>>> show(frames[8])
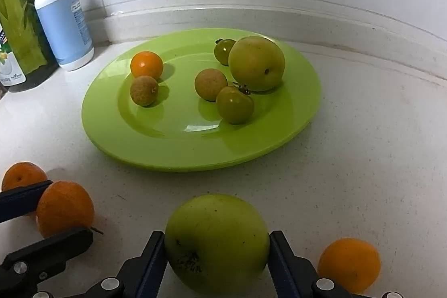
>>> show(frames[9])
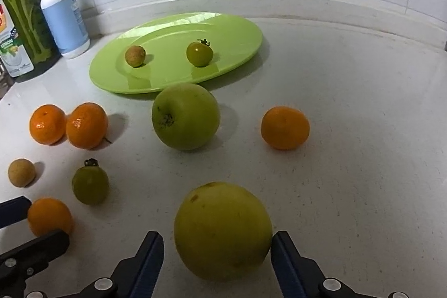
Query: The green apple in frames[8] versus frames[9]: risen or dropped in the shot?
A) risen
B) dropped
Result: B
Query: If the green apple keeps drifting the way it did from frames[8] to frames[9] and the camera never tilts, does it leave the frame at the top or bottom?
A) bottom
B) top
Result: B
